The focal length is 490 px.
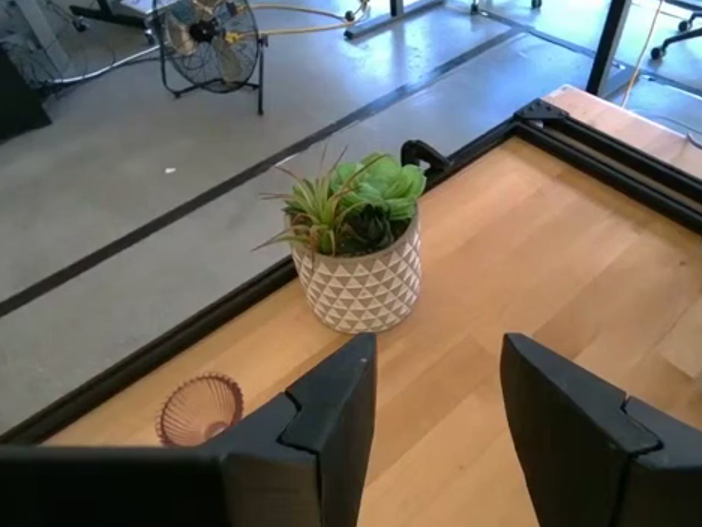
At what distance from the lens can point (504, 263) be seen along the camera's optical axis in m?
0.57

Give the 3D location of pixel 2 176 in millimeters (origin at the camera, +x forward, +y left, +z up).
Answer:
(2343, 1582, 396)

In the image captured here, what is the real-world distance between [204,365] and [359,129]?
195.5 centimetres

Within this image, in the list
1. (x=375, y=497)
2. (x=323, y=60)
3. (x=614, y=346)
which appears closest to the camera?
(x=375, y=497)

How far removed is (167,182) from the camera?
219.4 centimetres

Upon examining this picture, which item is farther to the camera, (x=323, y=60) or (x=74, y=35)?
(x=74, y=35)

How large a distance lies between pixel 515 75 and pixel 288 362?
2.47 meters

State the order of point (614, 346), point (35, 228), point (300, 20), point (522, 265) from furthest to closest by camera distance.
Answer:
1. point (300, 20)
2. point (35, 228)
3. point (522, 265)
4. point (614, 346)

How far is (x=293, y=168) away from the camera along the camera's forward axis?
2.18 meters

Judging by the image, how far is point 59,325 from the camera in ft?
5.68

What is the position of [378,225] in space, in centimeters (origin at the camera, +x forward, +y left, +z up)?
(43.3, -2.6, 3.3)

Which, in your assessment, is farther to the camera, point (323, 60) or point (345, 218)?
point (323, 60)

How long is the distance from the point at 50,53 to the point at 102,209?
1.25 meters

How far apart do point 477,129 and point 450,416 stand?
2.00 m

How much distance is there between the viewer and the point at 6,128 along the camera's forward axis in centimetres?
252.1

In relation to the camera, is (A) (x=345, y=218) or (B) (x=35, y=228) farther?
(B) (x=35, y=228)

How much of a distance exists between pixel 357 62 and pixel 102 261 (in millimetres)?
1710

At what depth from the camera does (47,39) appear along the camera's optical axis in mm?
2713

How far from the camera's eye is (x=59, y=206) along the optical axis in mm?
2163

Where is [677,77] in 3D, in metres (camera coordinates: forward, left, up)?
(2.327, -1.661, 0.950)

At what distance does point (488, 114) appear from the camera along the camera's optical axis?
2.30 metres

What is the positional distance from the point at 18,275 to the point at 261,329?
5.853 ft

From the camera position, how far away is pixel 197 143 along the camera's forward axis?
237.3cm
